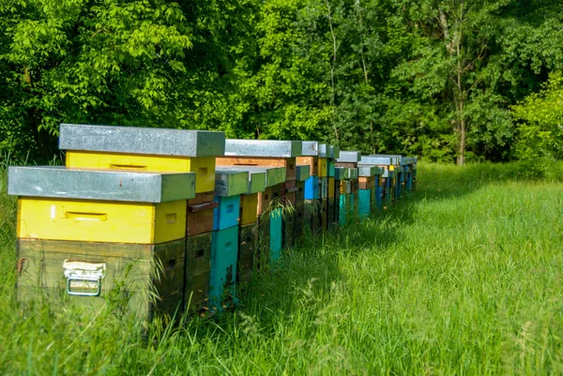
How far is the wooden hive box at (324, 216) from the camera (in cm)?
864.8
